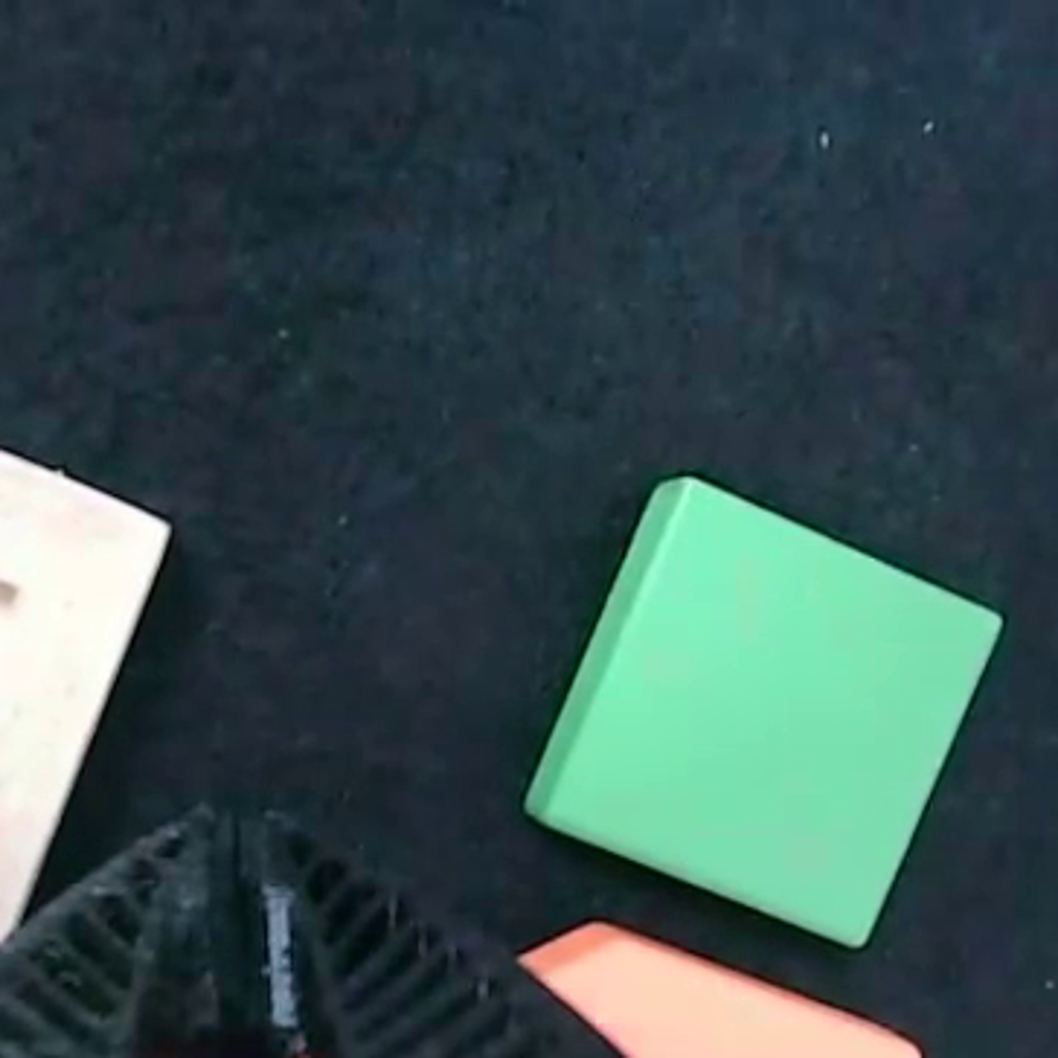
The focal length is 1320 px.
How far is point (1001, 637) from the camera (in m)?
0.139
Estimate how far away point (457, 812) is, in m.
0.133
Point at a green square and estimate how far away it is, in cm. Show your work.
Location: (774, 684)
Endpoints: (691, 878), (835, 541)
Apparent span = √((835 - 691)² + (878 - 541)²) = 366 px
Physical span ≈ 3.5 cm
Distance = focal length × physical span / apparent span = 1320 × 3.5 / 366 = 12.6 cm
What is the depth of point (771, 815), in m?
0.128
